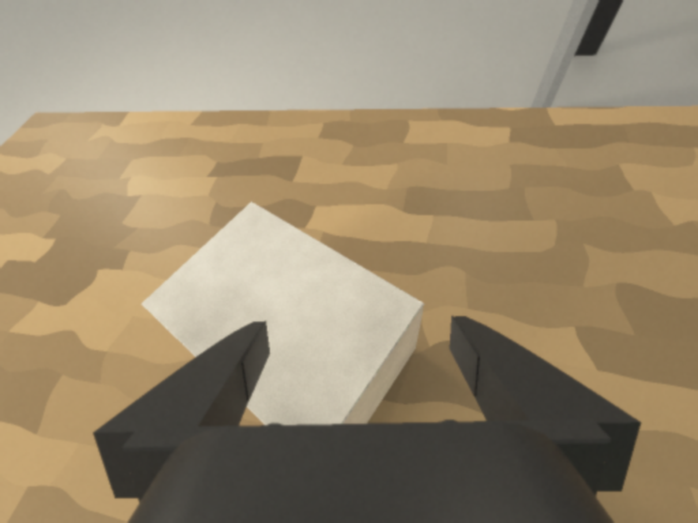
What's the camera depth reading for the spot at pixel (34,259)?
Answer:
0.36 meters
From this vantage point, how far off is the box at (304,315)?
Answer:
0.18 meters
Which is closer: the spot at pixel (7,215), the spot at pixel (694,71)?
Answer:
the spot at pixel (7,215)
Between the box at (304,315) and the spot at pixel (92,342), how far is it?
Answer:
0.24 meters
Identify whichever of the spot at pixel (427,113) and the spot at pixel (175,316) lies farther from the camera.
Answer:
the spot at pixel (427,113)
What's the depth to the spot at pixel (652,286)?
Answer:
0.26 meters
Can you estimate how far the spot at pixel (34,259) is from the spot at pixel (694,71)?
Answer:
2.28 meters
Estimate the real-world distance between the spot at pixel (652,286) and the spot at pixel (427,113).
Answer:
0.29 meters
